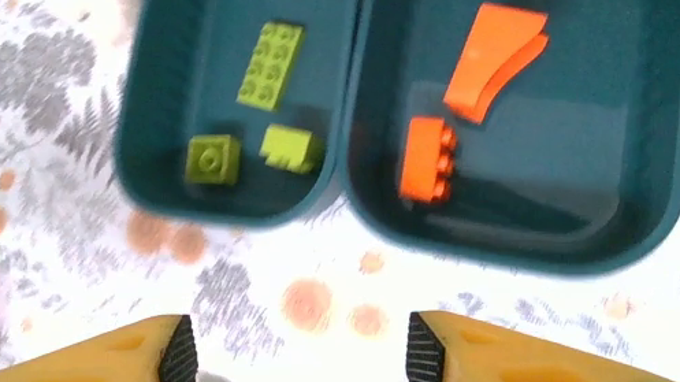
[request] Find the distance between the small green brick at column 281, row 39 and the camera.
[reply] 396 mm
[request] From the image, estimate how long the small green brick at column 281, row 39 really is.
[reply] 66 mm
